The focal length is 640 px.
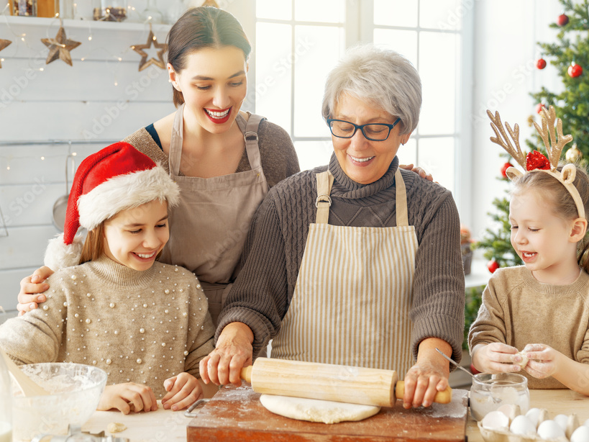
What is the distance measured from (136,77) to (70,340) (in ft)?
5.24

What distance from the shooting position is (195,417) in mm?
1159

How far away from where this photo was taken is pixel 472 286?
10.9 feet

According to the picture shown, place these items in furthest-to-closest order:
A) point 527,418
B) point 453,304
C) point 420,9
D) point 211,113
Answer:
point 420,9 > point 211,113 > point 453,304 > point 527,418

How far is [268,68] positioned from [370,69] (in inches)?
72.9

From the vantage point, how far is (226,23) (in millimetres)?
1644

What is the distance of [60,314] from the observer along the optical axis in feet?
5.04

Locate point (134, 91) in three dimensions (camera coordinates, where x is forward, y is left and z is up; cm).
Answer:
(284, 71, 57)

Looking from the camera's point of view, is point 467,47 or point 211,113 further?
point 467,47

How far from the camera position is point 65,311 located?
1.55 metres

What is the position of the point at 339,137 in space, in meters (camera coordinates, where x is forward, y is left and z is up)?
(1.50, -0.11, 0.20)

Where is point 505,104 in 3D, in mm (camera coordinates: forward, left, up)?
(3696, -1235, 678)

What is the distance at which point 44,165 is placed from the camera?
8.97ft

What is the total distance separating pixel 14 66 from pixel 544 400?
2340mm

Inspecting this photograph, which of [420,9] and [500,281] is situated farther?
[420,9]

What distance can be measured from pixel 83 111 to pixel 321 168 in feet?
5.00

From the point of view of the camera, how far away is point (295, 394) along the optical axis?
1167mm

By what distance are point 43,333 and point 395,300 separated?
0.82m

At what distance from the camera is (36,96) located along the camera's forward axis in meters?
2.69

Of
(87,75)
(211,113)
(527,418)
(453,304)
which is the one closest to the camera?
(527,418)

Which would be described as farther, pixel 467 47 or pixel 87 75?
pixel 467 47

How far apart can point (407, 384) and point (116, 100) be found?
83.4 inches

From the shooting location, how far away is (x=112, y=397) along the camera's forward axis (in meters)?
1.26
